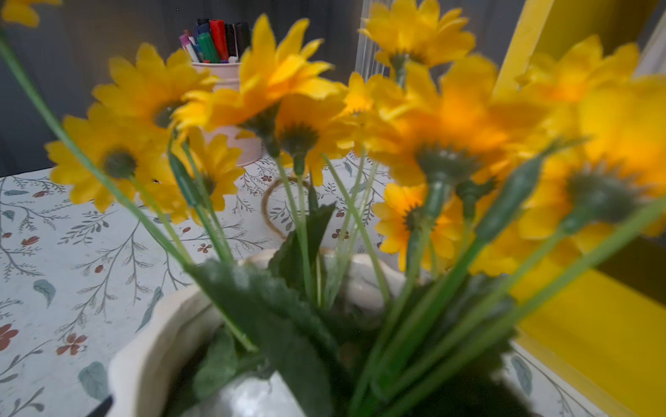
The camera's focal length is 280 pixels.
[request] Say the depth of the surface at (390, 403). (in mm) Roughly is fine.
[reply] 60 mm
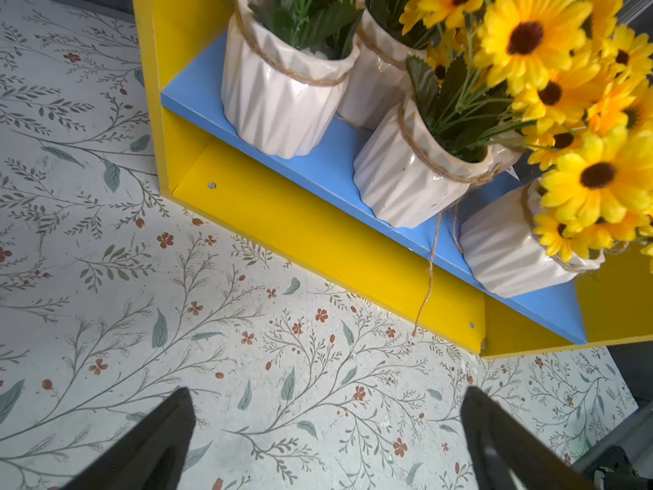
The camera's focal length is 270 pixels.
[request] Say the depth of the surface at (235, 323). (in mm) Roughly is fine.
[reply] 298 mm
